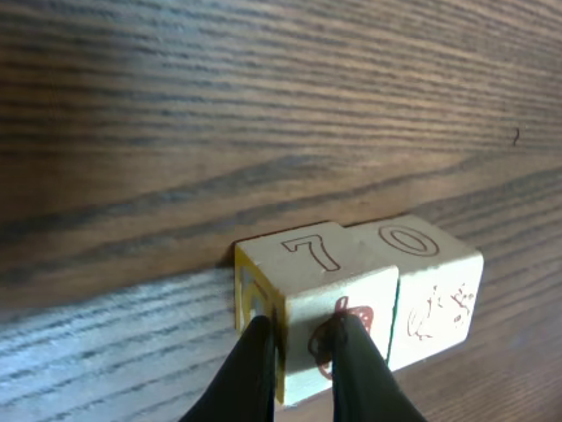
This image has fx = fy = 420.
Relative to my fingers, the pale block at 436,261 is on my right.
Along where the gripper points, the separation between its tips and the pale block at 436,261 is 0.019 meters.
